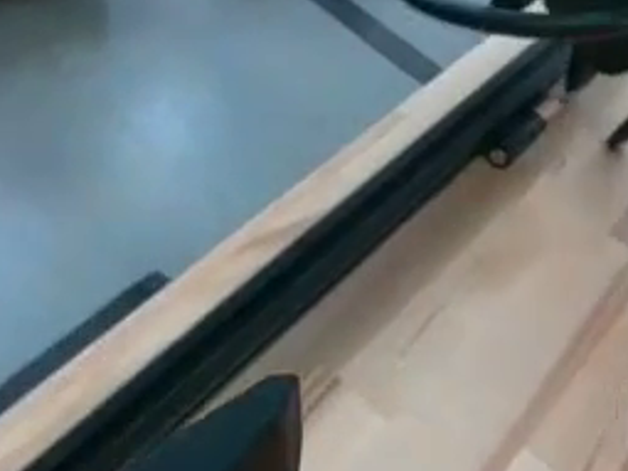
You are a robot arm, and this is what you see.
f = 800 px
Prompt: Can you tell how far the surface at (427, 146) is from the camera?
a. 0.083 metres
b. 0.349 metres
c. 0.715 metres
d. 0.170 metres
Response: b

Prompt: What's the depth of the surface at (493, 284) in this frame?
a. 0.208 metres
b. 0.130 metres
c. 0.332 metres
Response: c

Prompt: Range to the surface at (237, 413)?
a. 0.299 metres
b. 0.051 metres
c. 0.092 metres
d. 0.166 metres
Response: c

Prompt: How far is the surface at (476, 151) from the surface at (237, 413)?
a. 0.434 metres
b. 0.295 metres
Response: b

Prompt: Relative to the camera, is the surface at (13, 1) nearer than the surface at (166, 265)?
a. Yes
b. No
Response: b

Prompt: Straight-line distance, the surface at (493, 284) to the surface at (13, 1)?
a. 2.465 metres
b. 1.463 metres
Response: b

